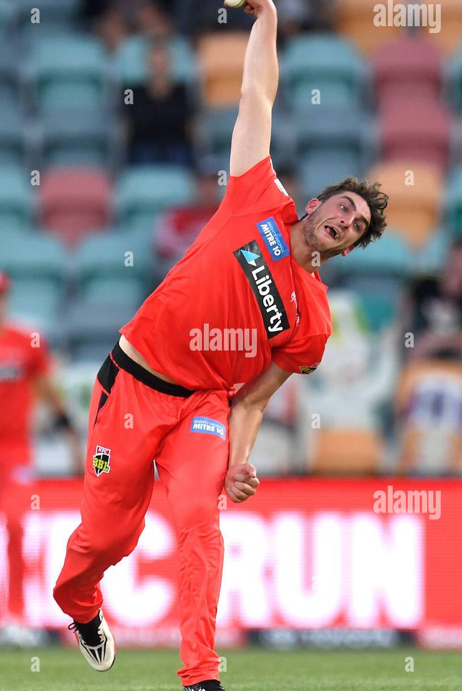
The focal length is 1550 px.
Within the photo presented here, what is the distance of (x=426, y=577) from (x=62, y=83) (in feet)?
22.8

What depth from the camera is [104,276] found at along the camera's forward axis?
13873 mm

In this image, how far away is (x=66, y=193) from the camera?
14524 millimetres

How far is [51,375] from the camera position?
1105 centimetres

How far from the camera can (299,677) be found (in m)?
8.25

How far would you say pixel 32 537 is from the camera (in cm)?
1100

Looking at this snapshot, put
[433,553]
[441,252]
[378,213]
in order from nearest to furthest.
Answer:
[378,213], [433,553], [441,252]

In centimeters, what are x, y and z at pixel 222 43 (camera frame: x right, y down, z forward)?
(-9, -297, 1530)

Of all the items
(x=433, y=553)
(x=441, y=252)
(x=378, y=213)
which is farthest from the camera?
(x=441, y=252)

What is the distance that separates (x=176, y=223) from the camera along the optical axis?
13.1 meters

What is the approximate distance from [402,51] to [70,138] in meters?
3.38

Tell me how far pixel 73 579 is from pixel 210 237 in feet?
5.14

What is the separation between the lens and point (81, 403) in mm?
12184

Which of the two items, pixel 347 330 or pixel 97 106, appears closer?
pixel 347 330

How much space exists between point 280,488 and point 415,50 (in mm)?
6002

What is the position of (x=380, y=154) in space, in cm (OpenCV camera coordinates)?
(144, -184, 1499)

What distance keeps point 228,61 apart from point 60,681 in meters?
8.47

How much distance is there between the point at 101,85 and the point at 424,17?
334 cm

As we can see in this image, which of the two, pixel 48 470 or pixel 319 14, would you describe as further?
pixel 319 14

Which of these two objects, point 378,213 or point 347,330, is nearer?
point 378,213

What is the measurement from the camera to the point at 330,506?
11.0 metres

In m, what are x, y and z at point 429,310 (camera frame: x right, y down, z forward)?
(1.54, -0.27, 12.07)

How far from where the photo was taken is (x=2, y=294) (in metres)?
11.1
